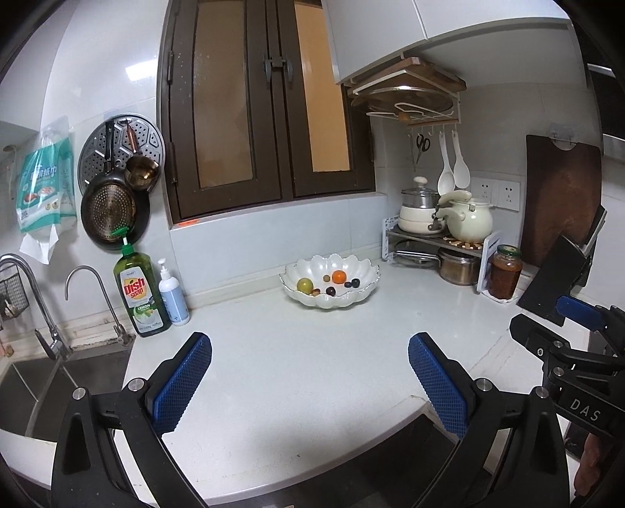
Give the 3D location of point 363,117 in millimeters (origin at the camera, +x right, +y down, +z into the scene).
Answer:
(210, -582, 802)

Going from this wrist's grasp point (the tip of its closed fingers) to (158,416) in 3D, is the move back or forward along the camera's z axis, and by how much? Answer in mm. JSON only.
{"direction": "back", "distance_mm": 72}

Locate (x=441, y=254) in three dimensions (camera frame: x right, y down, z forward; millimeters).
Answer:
(411, -33, 671)

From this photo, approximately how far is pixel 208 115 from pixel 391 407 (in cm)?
86.8

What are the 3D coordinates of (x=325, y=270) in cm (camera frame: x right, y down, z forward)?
(5.2, 1.8, 78.0)

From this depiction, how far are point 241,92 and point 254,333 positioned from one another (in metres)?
0.732

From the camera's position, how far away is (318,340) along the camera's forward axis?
50.2 cm

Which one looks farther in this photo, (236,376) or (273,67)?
(273,67)

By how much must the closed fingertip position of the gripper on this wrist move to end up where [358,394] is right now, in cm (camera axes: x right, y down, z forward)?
(8.1, 17.8, 22.1)

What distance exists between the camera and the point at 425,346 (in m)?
0.095

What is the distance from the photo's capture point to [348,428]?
0.291 meters

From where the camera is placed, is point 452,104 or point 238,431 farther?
point 452,104

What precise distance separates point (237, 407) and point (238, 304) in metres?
0.374

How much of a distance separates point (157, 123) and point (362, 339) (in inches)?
30.60

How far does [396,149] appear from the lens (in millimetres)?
827

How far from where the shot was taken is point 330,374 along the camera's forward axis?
0.403 metres

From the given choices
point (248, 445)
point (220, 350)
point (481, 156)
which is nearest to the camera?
point (248, 445)

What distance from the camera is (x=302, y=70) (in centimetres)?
65.9

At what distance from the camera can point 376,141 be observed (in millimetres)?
831

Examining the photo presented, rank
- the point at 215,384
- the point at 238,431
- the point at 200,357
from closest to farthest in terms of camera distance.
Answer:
the point at 200,357 → the point at 238,431 → the point at 215,384

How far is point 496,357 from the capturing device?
351 mm

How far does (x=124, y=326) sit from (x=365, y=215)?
892 millimetres

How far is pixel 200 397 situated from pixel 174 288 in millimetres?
307

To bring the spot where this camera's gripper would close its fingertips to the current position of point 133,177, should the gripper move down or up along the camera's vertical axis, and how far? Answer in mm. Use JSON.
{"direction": "up", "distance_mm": 246}

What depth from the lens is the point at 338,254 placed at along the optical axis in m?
0.794

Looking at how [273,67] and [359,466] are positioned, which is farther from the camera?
[273,67]

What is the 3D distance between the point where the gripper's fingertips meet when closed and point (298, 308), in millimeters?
507
